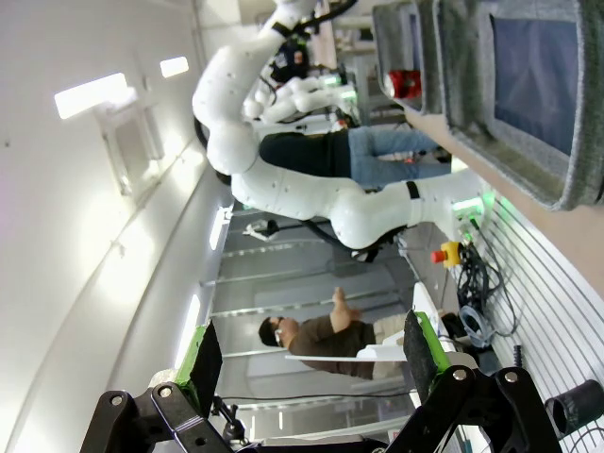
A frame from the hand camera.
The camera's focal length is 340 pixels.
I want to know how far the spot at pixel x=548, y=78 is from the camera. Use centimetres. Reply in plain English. The spot at pixel x=548, y=78 is at a depth of 30cm.
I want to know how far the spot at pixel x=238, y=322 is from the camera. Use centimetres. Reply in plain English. The spot at pixel x=238, y=322 is at a depth of 373cm.
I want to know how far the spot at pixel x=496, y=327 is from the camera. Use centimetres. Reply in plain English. The spot at pixel x=496, y=327 is at a depth of 78cm.
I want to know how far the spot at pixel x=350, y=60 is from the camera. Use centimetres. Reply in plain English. The spot at pixel x=350, y=60 is at a depth of 215cm.
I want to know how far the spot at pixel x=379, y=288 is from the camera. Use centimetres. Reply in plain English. The spot at pixel x=379, y=288 is at a depth of 398cm.
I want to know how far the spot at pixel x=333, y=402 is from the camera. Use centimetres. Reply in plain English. The spot at pixel x=333, y=402 is at a depth of 304cm.
